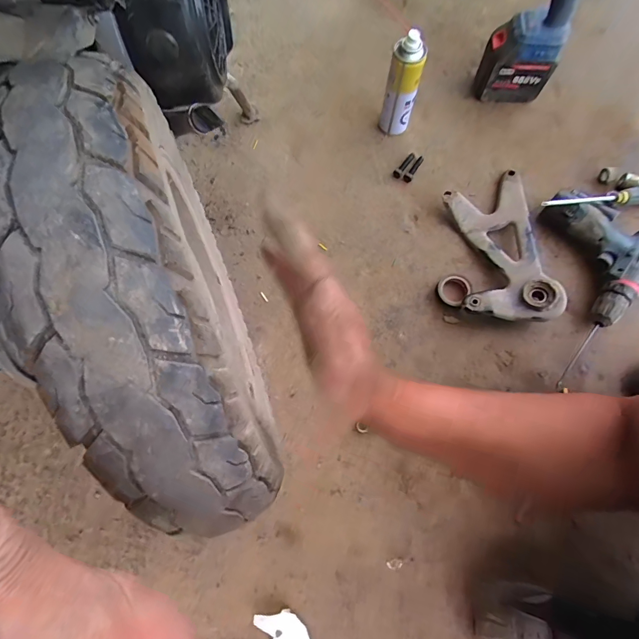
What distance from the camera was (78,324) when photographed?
6.84 inches

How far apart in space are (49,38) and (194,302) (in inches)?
9.70

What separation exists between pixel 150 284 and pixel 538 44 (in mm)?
772

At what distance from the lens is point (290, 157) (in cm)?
71.1

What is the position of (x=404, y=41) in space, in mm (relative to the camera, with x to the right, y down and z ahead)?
(130, -425, 577)

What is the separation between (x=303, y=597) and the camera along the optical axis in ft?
1.65

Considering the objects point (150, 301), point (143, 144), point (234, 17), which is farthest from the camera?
point (234, 17)

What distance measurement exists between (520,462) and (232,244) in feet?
1.73

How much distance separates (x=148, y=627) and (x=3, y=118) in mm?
241

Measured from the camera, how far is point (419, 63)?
592 mm

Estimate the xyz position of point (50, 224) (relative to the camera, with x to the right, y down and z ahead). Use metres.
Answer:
(-0.124, -0.043, 0.173)

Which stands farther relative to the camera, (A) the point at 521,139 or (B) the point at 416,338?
(A) the point at 521,139

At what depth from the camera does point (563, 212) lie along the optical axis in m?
0.62

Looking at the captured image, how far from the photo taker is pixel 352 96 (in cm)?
76.0

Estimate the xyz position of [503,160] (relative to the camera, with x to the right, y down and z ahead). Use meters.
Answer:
(0.344, -0.298, 0.709)

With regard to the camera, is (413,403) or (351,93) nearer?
(413,403)

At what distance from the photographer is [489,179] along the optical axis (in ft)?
2.32

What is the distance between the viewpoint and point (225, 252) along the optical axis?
0.66 meters

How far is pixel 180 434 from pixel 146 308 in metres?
0.07

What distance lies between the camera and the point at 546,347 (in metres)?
0.59

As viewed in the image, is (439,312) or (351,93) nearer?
(439,312)

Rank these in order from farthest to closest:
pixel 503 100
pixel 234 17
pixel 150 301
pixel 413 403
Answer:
pixel 234 17 → pixel 503 100 → pixel 413 403 → pixel 150 301

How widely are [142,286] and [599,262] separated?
2.249 feet
